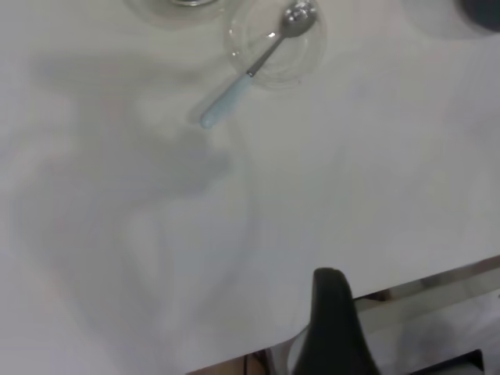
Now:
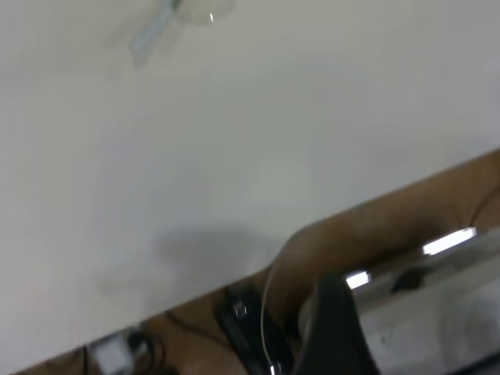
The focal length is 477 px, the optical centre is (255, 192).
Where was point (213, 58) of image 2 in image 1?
[274, 119]
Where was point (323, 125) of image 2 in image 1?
[370, 202]
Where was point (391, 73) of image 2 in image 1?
[447, 159]
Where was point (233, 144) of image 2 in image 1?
[278, 212]
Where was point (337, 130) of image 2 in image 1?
[384, 209]
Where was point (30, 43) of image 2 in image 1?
[65, 72]
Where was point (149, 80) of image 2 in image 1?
[201, 134]
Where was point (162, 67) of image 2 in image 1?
[218, 122]
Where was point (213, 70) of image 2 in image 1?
[272, 132]
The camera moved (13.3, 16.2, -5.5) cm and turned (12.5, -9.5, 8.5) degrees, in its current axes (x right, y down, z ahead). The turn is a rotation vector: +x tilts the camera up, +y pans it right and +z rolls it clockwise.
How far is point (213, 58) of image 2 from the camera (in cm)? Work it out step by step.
Same point in image 1: (274, 119)
Lens distortion: small
Corrected for the turn = (274, 119) rotated by (-12.5, 9.5, -8.5) degrees = (350, 215)
Parallax in y = 215 − 58 = 157 px
Pixels from centre = 215 − 192 = 23 px
Depth = (focal length × move down − pixels from centre × move ahead) ÷ parallax = (477 × 16.2 − 23 × (-5.5)) ÷ 157 = (7727.4 − (-126.5)) ÷ 157 = 7853.9 ÷ 157 = 50.0 cm
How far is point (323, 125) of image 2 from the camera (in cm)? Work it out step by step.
Same point in image 1: (370, 202)
Lens distortion: small
Corrected for the turn = (370, 202) rotated by (-12.5, 9.5, -8.5) degrees = (471, 287)
Parallax in y = 287 − 125 = 162 px
Pixels from centre = 287 − 192 = 95 px
Depth = (focal length × move down − pixels from centre × move ahead) ÷ parallax = (477 × 16.2 − 95 × (-5.5)) ÷ 162 = (7727.4 − (-522.5)) ÷ 162 = 8249.9 ÷ 162 = 50.9 cm
